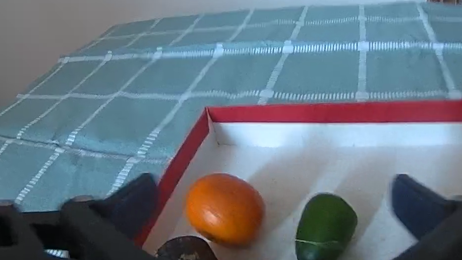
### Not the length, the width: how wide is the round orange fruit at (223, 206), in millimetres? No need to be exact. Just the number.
43

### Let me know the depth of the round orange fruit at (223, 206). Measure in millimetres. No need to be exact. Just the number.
185

